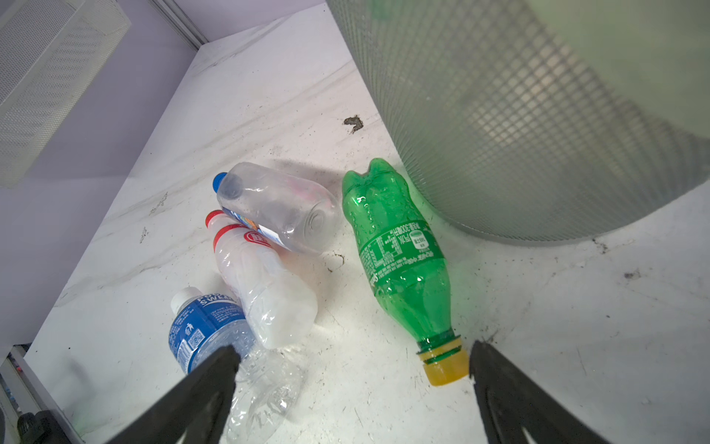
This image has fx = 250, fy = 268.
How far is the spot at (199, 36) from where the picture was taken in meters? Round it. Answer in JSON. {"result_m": 0.64}
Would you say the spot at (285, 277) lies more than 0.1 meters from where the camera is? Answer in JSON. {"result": true}
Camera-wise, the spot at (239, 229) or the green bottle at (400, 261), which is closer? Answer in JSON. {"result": "green bottle at (400, 261)"}
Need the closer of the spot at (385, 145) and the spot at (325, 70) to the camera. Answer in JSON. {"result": "spot at (385, 145)"}
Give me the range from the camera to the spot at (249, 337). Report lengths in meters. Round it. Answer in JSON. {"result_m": 0.24}
